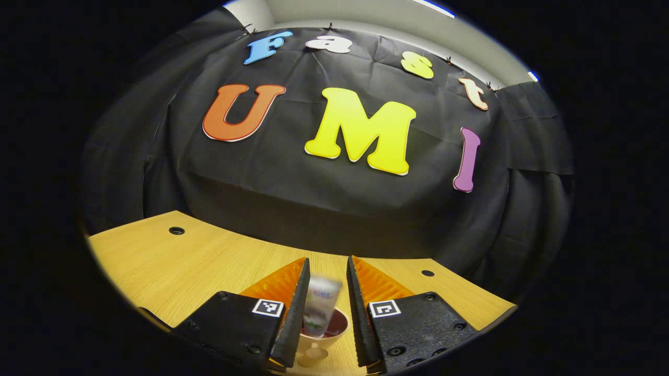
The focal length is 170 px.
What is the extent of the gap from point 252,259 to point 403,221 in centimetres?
50.3

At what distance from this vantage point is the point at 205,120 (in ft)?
1.42

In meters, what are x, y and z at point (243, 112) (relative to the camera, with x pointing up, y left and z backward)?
(0.318, 0.313, -0.468)

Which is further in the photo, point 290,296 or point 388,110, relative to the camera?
point 388,110

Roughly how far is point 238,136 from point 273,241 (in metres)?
0.41

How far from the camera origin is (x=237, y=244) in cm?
38.9

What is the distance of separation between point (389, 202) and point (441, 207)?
0.774 ft

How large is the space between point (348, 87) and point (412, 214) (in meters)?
0.57

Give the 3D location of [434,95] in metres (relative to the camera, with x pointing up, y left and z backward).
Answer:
(0.502, -0.471, -0.533)

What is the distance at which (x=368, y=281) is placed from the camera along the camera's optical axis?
9.0 centimetres

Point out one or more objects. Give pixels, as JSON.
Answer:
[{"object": "cream cup", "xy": [320, 343]}, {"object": "blurred toothpaste tube", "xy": [320, 305]}]

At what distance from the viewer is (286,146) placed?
48.9cm

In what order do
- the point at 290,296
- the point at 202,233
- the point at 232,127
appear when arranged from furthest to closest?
the point at 232,127, the point at 202,233, the point at 290,296

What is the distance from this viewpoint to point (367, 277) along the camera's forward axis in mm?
97

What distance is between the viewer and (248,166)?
0.47 meters

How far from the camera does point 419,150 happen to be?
1.768 ft

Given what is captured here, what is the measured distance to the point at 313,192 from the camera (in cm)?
50.1
